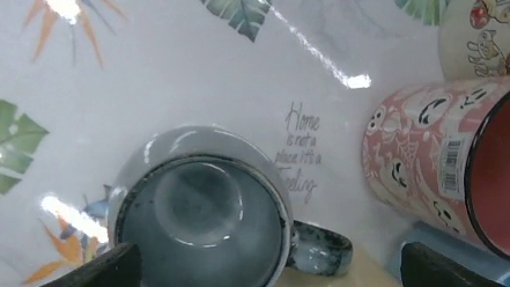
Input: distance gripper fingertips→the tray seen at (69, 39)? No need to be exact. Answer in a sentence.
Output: Right now, the tray is 0.19 m from the gripper tips.
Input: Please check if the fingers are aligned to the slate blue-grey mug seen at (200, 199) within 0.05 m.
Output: no
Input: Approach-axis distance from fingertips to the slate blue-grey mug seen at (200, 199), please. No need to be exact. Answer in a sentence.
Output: The gripper's remaining advance to be level with the slate blue-grey mug seen at (200, 199) is 0.10 m.
